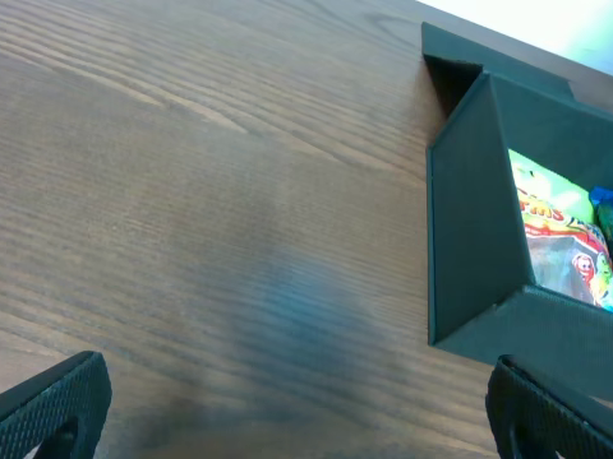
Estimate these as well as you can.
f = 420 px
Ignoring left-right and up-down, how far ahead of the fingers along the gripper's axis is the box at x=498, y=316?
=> 9.2 centimeters
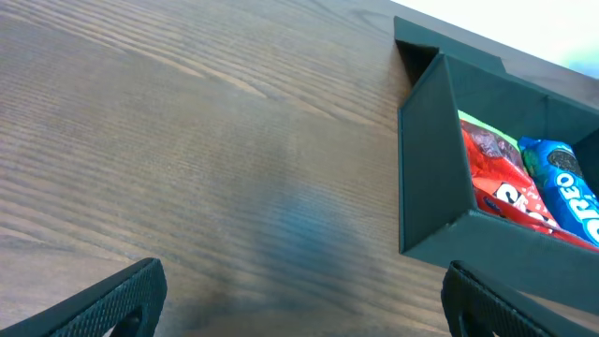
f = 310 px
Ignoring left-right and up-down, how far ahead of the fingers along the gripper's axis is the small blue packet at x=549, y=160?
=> 21.1 centimeters
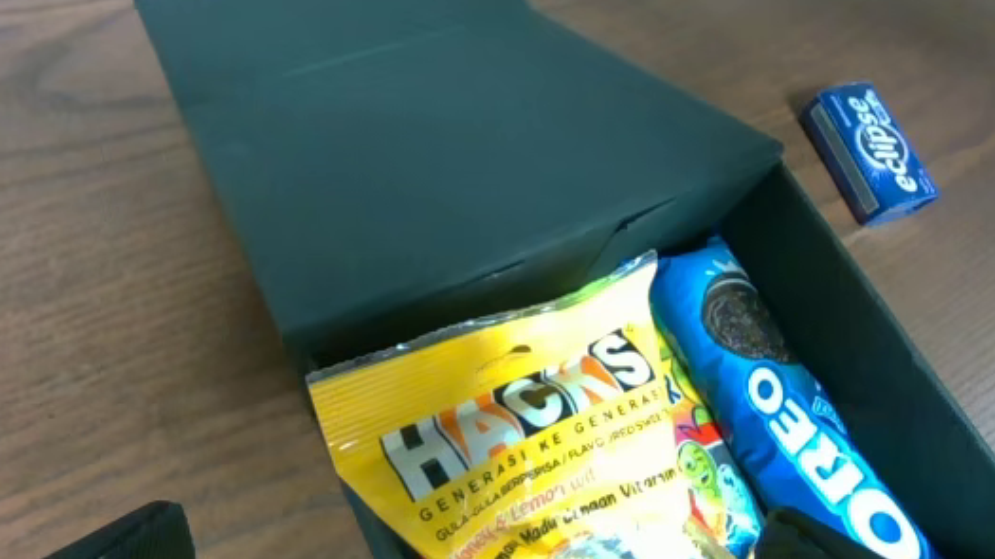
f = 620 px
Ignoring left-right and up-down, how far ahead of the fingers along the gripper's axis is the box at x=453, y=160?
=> 17.3 centimeters
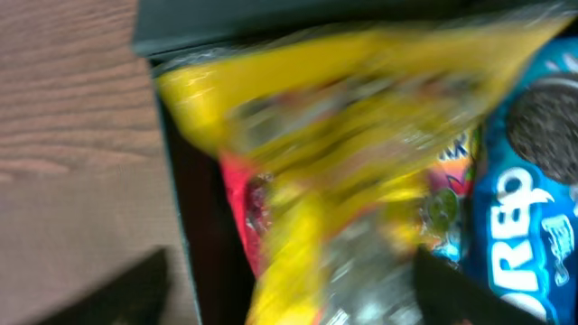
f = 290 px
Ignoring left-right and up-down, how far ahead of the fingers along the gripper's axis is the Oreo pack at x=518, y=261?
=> 3.4 centimeters
